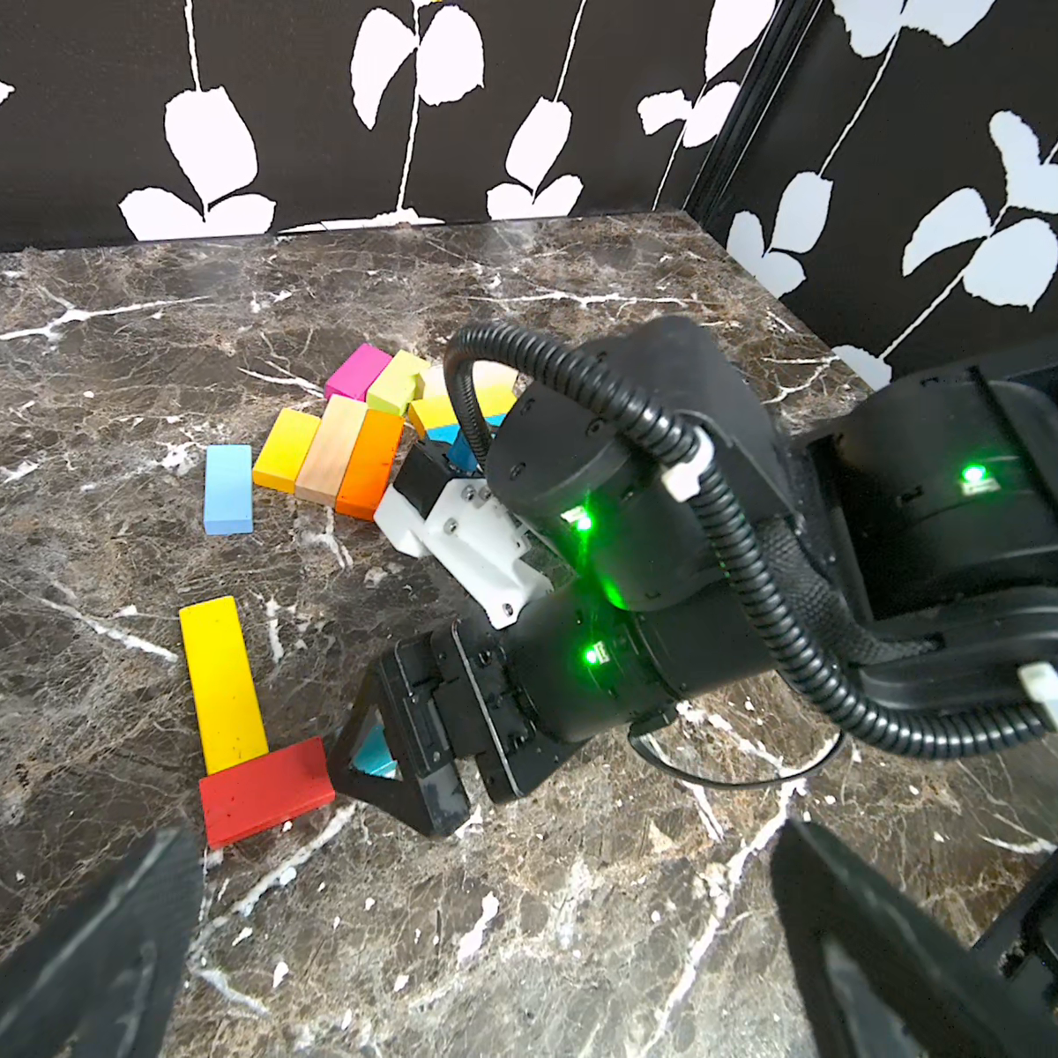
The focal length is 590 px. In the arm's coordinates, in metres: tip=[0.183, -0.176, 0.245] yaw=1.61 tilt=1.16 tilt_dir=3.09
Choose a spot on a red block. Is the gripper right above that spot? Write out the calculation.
Red block: pixel (265, 794)
Spot straight below the gripper: (364, 966)
Error right in the image ≈ -0.057 m
Error up in the image ≈ 0.062 m
Image right, in the arm's axes = (cos(yaw), sin(yaw)) = (cos(1.61), sin(1.61)) = (-0.039, 0.999)
Image up, in the arm's axes = (-sin(yaw), cos(yaw)) = (-0.999, -0.039)
Move = error right × image right + error up × image up = -0.057 × (-0.039, 0.999) + 0.062 × (-0.999, -0.039) = (-0.060, -0.059) m
New position = tip + move = (0.183, -0.176) + (-0.060, -0.059) = (0.123, -0.235) m
Length of the move = √((-0.060)² + (-0.059)²) = 0.084 m
Lined up (within 0.02 m)? 0.084 ≥ 0.02, so no
